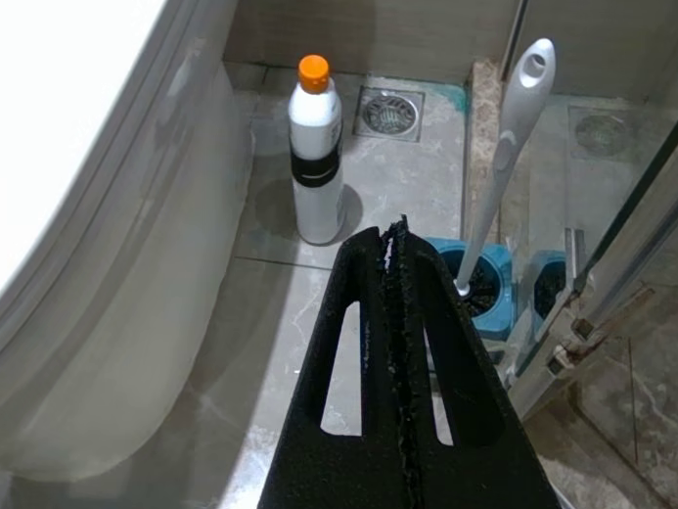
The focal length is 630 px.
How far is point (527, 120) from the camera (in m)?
0.40
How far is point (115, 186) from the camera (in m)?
0.40
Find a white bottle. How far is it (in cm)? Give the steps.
Position in the image: (315, 157)
Edges: (290, 151), (341, 149)
Apparent size = sqrt((341 - 290)^2 + (151 - 149)^2) = 51 px
True size: about 5.5 cm
Distance from the camera = focal length * true size / apparent size = 630 * 5.5 / 51 = 67.9 cm
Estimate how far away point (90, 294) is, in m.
0.40
